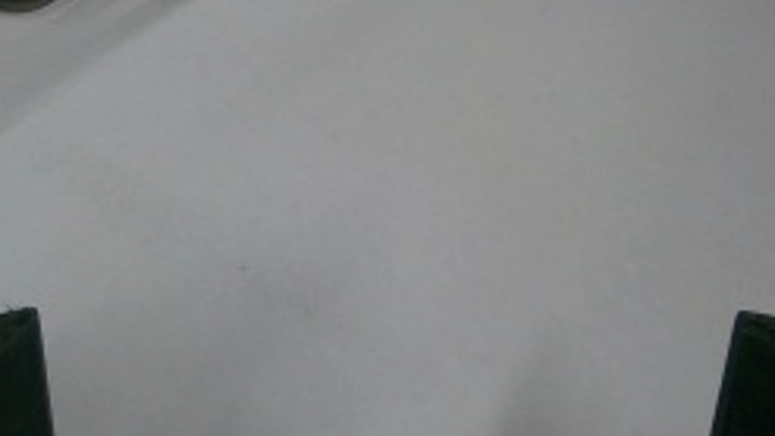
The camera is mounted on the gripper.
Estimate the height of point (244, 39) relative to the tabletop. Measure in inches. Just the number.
0
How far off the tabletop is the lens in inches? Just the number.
5
